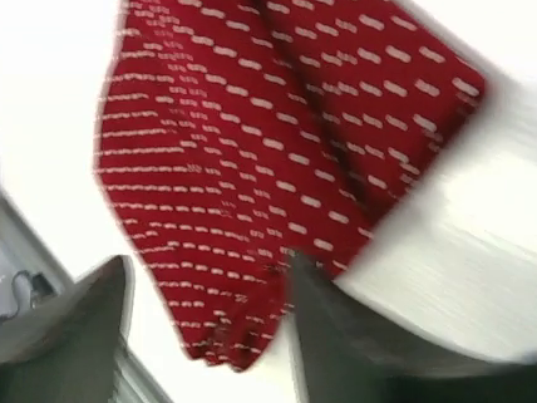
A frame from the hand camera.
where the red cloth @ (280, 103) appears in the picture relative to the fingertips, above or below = above
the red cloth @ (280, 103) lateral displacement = 1.2 in to the right
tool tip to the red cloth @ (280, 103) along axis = 3.5 in
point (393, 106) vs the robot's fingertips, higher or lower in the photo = higher
